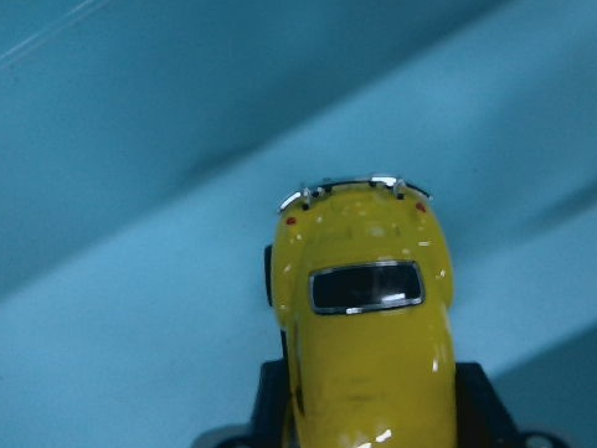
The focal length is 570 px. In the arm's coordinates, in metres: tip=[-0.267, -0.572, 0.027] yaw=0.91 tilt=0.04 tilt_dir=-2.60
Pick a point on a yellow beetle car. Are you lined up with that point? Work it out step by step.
Yellow beetle car: at (358, 261)
Going straight down, the gripper lands at: (372, 399)
Gap right in the picture ≈ -0.004 m
Gap up in the picture ≈ 0.043 m
Picture right, in the arm's axes = (cos(yaw), sin(yaw)) = (cos(0.91), sin(0.91)) = (0.614, 0.790)
Picture up, in the arm's axes = (-sin(yaw), cos(yaw)) = (-0.790, 0.614)
Move = gap right × picture right + gap up × picture up = -0.004 × (0.614, 0.790) + 0.043 × (-0.790, 0.614) = (-0.036, 0.023) m
Goal = tip + move = (-0.267, -0.572) + (-0.036, 0.023) = (-0.303, -0.549) m
Length of the move = √((-0.036)² + 0.023²) = 0.043 m
Lined up (within 0.02 m)? 0.043 ≥ 0.02, so no
